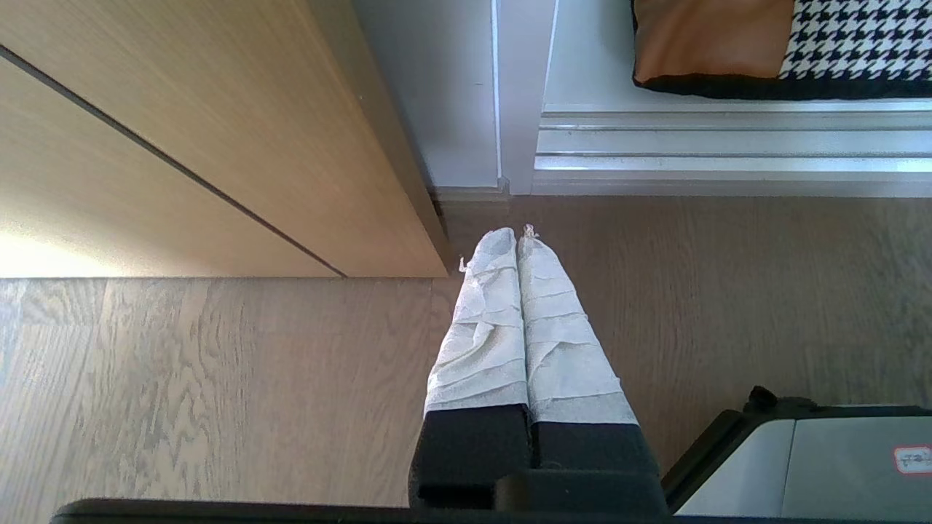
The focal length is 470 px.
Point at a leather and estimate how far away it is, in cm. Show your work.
Position in the image: (707, 37)
Edges: (636, 41), (788, 41)
Apparent size = 788 - 636 = 152 px
Physical size ~ 18.2 cm
Depth = focal length * physical size / apparent size = 470 * 18.2 / 152 = 56.3 cm
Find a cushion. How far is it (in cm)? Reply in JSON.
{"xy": [765, 49], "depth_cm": 58.5}
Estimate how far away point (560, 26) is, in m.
0.72
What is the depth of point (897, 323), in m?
0.67
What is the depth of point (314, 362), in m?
0.70
